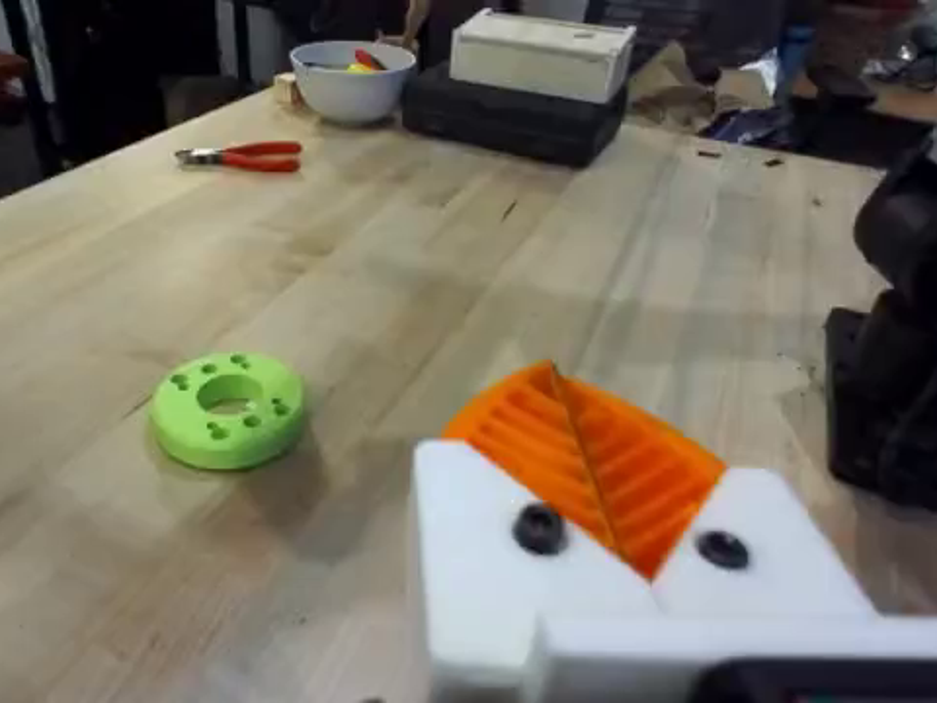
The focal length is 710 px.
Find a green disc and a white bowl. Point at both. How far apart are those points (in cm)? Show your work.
Green disc: at (227, 401), depth ≈ 43.2 cm
White bowl: at (354, 98), depth ≈ 82.6 cm
Offset in the image plane ≈ 33.3 cm
Depth offset = 82.6 - 43.2 = 39.4 cm
Total distance = √(offset in the image plane² + depth offset²) = √(33.3² + 39.4²) = 51.6 cm
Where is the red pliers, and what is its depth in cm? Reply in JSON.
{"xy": [254, 157], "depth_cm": 76.0}
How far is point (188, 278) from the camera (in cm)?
55.8
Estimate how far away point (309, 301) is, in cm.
53.8
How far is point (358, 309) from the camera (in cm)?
53.0
